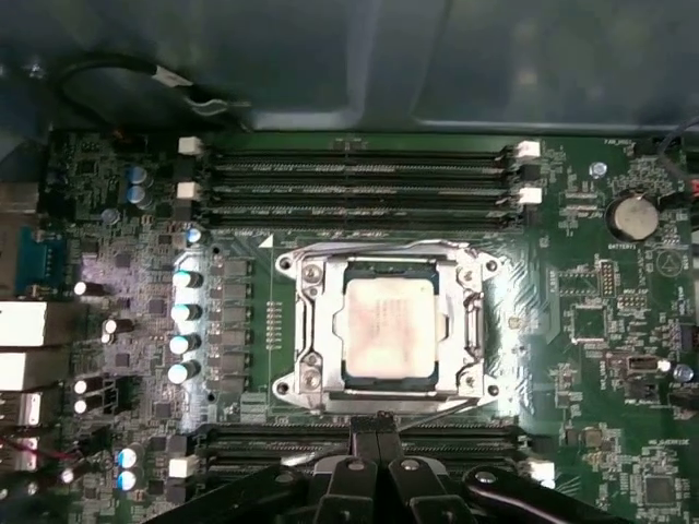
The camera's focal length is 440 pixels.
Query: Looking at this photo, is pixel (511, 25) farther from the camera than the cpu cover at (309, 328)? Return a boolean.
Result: False
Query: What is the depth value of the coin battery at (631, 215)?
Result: About 196 mm.
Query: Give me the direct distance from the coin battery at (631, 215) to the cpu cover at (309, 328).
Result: The distance is about 155 mm.
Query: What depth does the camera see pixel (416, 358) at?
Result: It's roughly 187 mm from the lens.
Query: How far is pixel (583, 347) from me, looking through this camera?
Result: Looks like 197 mm.
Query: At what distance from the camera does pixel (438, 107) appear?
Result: About 184 mm.
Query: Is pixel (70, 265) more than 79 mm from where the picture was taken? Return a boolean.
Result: True
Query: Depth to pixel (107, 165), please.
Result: Its depth is about 202 mm.
